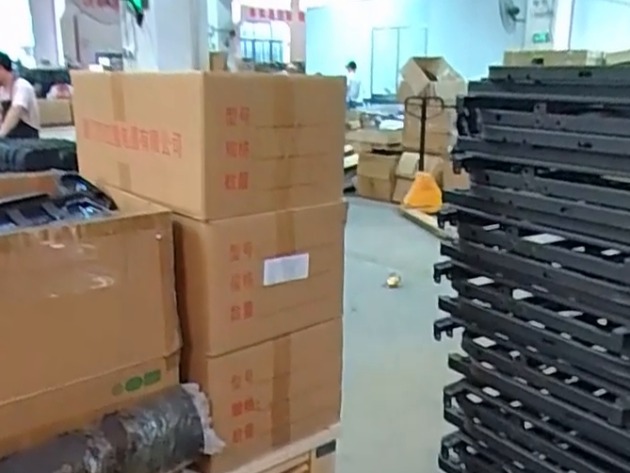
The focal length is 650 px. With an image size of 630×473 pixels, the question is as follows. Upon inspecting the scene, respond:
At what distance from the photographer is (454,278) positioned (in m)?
1.460

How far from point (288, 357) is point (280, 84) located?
0.548 meters

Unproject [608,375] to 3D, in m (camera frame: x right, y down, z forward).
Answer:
(0.527, 0.249, 1.160)

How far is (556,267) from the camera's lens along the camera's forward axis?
1240 mm

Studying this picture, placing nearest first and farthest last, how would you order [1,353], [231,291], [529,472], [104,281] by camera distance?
[1,353] → [104,281] → [231,291] → [529,472]

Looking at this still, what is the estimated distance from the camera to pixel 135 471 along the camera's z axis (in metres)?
1.097

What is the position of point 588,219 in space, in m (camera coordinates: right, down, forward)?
(0.499, -0.032, 1.182)

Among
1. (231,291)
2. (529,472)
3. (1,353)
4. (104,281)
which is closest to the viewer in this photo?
(1,353)

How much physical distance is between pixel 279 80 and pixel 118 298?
0.487 meters

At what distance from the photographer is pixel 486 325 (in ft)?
4.682

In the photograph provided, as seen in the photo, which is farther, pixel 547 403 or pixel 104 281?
pixel 547 403

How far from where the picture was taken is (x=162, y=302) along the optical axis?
1.142m

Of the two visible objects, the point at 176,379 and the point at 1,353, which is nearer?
the point at 1,353

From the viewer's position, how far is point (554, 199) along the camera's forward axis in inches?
48.83

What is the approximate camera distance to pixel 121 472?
1.061 metres

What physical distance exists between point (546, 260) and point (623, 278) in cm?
17.5

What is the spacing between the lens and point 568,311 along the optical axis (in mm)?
1262

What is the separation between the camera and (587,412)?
3.940 feet

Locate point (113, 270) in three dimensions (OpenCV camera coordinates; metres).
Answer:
(-0.342, 0.058, 1.099)

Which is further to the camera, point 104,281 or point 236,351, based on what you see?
point 236,351

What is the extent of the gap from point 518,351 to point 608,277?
28.8 cm

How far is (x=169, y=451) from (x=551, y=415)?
0.742 m

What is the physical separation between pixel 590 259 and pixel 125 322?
0.845 meters
